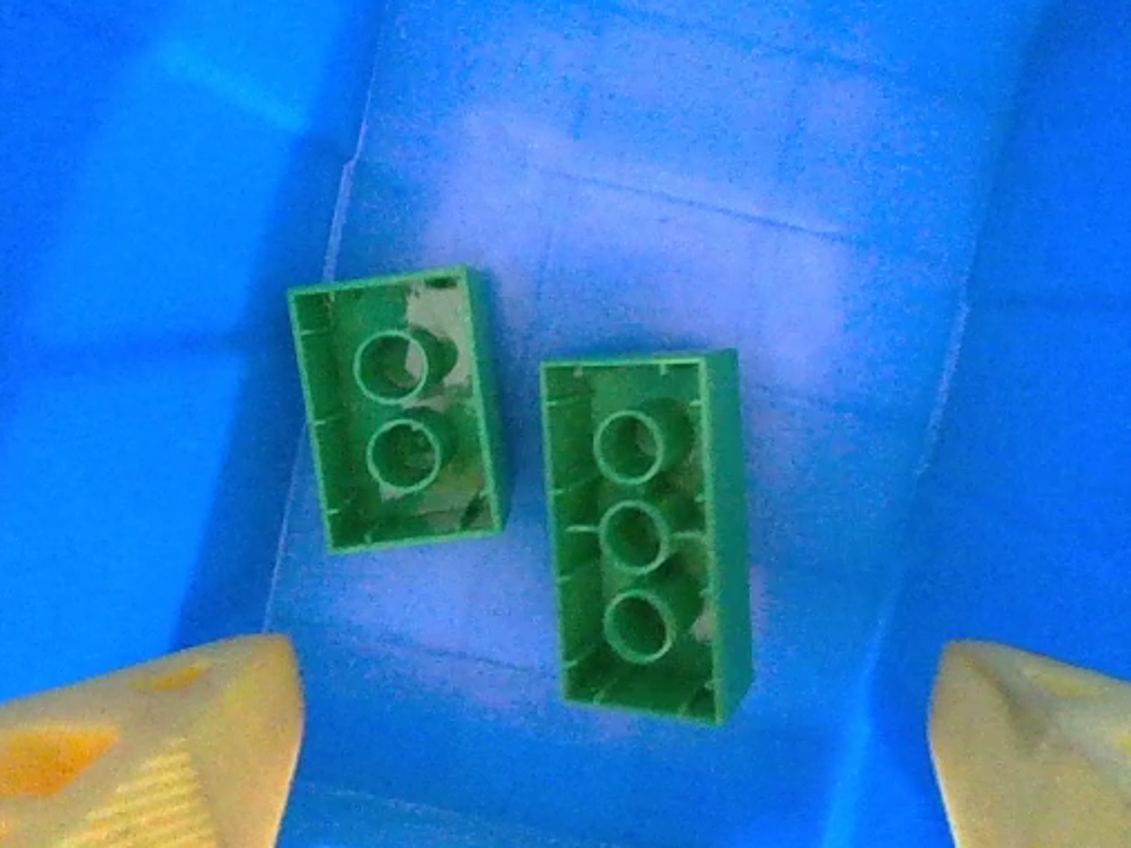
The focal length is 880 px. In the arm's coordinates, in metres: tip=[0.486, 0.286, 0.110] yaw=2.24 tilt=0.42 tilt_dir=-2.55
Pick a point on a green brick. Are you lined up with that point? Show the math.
Green brick: at (641, 431)
Spot straight below the gripper: (604, 546)
Error right in the picture ≈ 0.007 m
Error up in the picture ≈ 0.019 m
Picture right, in the arm's axes = (cos(yaw), sin(yaw)) = (cos(2.24), sin(2.24)) = (-0.620, 0.784)
Picture up, in the arm's axes = (-sin(yaw), cos(yaw)) = (-0.784, -0.620)
Move = error right * picture right + error up * picture up = 0.007 * (-0.620, 0.784) + 0.019 * (-0.784, -0.620) = (-0.019, -0.006) m
Goal = tip + move = (0.486, 0.286) + (-0.019, -0.006) = (0.467, 0.280) m
Length of the move = sqrt((-0.019)^2 + (-0.006)^2) = 0.01992 m
Lined up (within 0.02 m)? 0.01992 < 0.02, so yes
